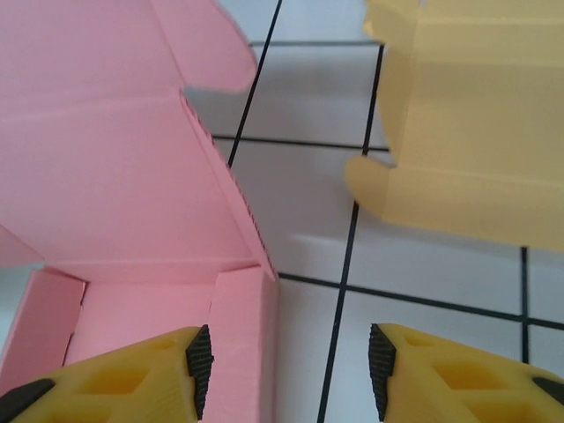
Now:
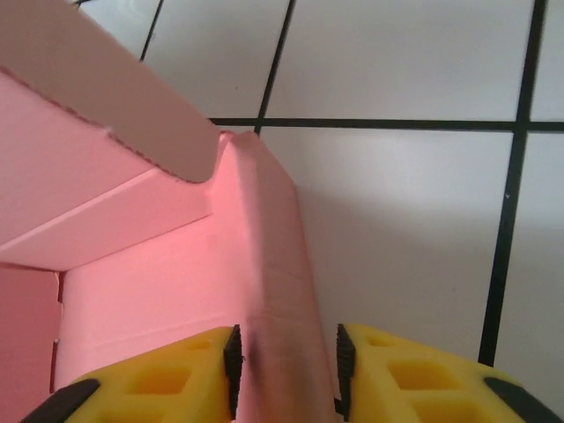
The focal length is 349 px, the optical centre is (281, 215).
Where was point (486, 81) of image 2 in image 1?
[329, 258]
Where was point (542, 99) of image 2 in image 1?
[352, 273]
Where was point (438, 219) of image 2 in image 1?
[302, 335]
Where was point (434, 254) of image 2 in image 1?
[300, 354]
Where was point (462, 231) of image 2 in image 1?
[313, 342]
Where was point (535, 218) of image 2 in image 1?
[346, 337]
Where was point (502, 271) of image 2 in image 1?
[331, 365]
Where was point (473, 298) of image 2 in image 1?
[317, 380]
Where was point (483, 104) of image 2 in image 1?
[327, 271]
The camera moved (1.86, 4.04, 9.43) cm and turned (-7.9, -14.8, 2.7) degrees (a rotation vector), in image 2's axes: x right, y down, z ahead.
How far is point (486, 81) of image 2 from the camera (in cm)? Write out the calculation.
Same point in image 1: (329, 258)
Lens distortion: small
Without the rotation = (329, 258) rotated by (7.9, 14.8, -2.7) degrees = (427, 206)
Shift in y = 206 - 81 = 125 px
Pixels from centre = 206 - 215 = -9 px
Depth = (focal length * move down - pixels from centre * move ahead) / shift = (349 * 4.04 - (-9) * 9.43) / 125 = (1409.96 - (-84.87)) / 125 = 1494.83 / 125 = 12.0 cm
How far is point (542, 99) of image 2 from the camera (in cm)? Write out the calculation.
Same point in image 1: (352, 273)
Lens distortion: small
Without the rotation = (352, 273) rotated by (7.9, 14.8, -2.7) degrees = (454, 221)
Shift in y = 221 - 99 = 122 px
Pixels from centre = 221 - 215 = 6 px
Depth = (focal length * move down - pixels from centre * move ahead) / shift = (349 * 4.04 - 6 * 9.43) / 122 = (1409.96 - 56.58) / 122 = 1353.38 / 122 = 11.1 cm
